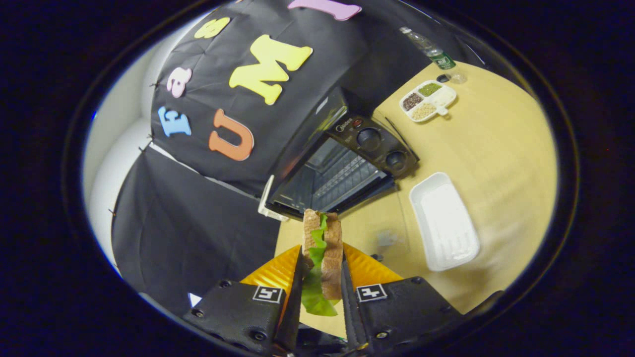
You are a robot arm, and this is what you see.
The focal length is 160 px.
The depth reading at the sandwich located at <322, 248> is 11.1 centimetres.
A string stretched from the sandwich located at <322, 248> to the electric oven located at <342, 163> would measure 38.2 centimetres.
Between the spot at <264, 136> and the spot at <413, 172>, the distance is 72.1 centimetres.
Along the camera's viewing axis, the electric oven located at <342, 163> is 46.9 centimetres out.
